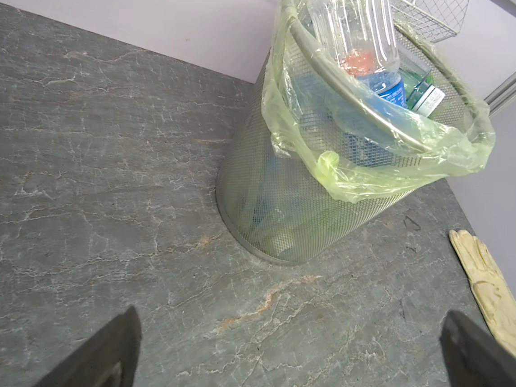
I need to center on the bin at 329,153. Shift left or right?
right

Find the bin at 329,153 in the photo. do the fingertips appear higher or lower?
lower

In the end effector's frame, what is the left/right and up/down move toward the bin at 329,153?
right by 4.4 centimetres, down by 2.7 centimetres

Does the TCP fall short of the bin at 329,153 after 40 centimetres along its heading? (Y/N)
N

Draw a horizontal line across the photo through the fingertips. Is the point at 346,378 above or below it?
below

